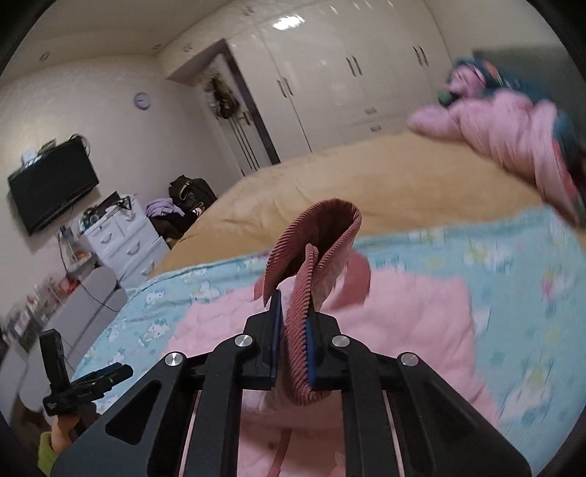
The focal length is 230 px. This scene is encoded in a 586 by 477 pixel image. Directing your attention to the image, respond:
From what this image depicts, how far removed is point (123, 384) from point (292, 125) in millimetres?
2625

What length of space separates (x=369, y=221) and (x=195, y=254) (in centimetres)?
64.7

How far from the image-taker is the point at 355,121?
2160mm

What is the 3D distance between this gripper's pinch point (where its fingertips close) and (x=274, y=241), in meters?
0.554

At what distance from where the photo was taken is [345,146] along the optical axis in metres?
1.432

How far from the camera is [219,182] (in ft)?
10.023

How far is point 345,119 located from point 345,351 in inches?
101.26

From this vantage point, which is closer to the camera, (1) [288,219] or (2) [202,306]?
(2) [202,306]

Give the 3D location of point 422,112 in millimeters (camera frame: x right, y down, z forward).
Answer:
(815, -793, 1050)

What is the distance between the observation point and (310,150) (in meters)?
2.464

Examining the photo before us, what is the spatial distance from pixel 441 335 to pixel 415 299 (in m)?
0.072

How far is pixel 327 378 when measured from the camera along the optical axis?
0.063 metres

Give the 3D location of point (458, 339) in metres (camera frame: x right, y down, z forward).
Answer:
(0.210, 0.124, 0.205)

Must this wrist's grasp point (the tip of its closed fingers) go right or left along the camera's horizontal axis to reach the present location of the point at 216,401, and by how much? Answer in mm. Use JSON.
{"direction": "left", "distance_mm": 21}

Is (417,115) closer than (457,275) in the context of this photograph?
No

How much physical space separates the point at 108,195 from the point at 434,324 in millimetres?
2248

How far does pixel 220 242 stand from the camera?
2.736 feet

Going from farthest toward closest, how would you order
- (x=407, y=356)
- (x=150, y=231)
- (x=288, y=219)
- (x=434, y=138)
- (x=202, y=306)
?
(x=150, y=231), (x=434, y=138), (x=288, y=219), (x=202, y=306), (x=407, y=356)

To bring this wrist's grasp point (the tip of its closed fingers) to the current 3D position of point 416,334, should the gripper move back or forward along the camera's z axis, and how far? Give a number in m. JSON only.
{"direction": "forward", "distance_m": 0.114}

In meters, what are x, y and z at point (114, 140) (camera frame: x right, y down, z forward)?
(-1.722, -0.975, 1.513)

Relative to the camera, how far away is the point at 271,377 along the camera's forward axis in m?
0.063

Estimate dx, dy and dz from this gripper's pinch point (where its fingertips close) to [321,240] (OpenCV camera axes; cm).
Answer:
(1.8, -3.7, 1.6)

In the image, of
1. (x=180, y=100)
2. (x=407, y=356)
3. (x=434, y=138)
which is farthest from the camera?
(x=180, y=100)

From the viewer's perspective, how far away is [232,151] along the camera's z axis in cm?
320.3

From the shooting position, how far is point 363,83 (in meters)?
1.878

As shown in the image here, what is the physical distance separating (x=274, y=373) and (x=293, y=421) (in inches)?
9.40
